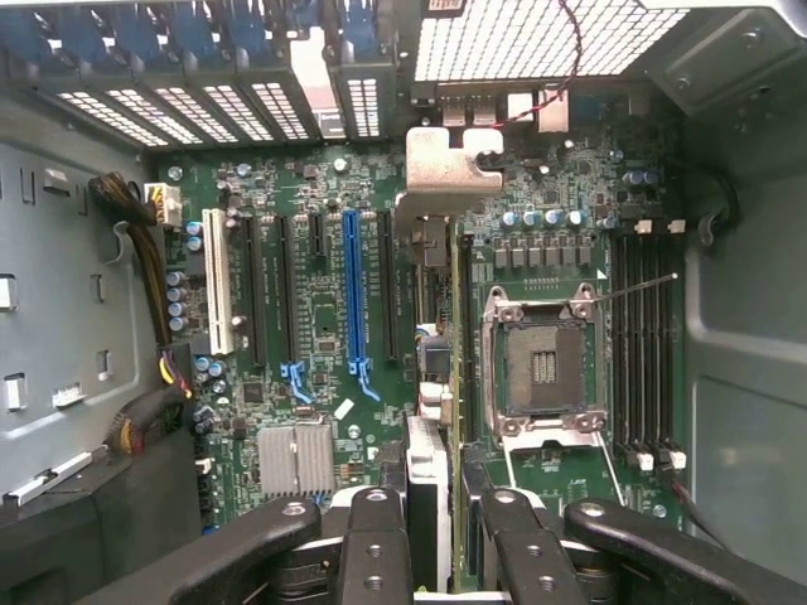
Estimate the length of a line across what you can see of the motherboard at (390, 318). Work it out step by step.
Real size ≈ 31.5 cm
Endpoints: (172, 325), (681, 311)
Apparent size = sqrt((681 - 172)^2 + (325 - 311)^2) = 509 px
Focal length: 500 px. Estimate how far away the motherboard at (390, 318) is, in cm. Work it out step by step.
Depth = focal length * real size / apparent size = 500 * 31.5 / 509 = 30.9 cm
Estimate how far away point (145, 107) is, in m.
0.224
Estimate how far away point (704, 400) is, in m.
0.299
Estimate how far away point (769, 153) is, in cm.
24.2
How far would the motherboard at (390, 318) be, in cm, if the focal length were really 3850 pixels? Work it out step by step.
Depth = focal length * real size / apparent size = 3850 * 31.5 / 509 = 238.3 cm
